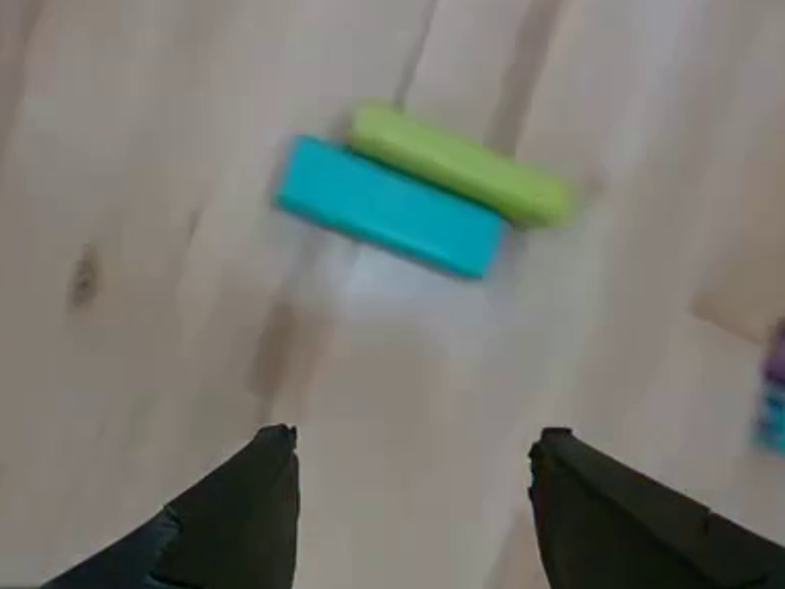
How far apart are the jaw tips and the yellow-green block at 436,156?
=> 5.1 inches
